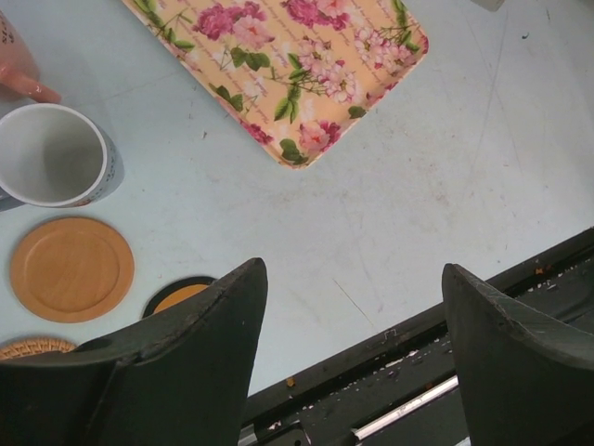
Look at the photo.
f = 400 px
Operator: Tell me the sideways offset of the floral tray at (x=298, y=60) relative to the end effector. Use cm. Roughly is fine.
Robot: left 6
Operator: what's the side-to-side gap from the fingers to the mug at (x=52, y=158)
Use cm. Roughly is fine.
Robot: left 24
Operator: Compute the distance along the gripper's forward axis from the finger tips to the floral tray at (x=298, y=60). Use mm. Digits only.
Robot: 296
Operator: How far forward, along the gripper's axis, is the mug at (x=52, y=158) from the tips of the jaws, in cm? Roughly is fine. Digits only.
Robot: 16
